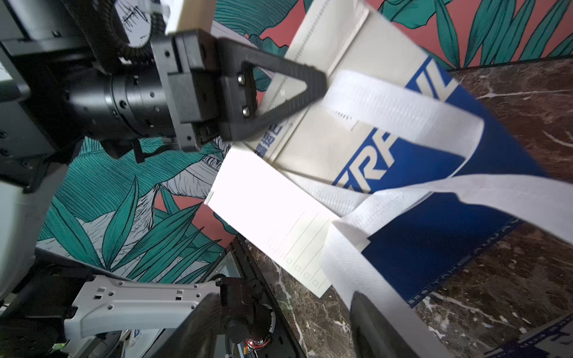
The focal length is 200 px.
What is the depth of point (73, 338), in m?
0.271
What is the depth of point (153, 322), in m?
0.313
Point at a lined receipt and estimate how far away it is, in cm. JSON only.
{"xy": [257, 200], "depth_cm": 18.7}
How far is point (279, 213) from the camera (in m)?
0.185
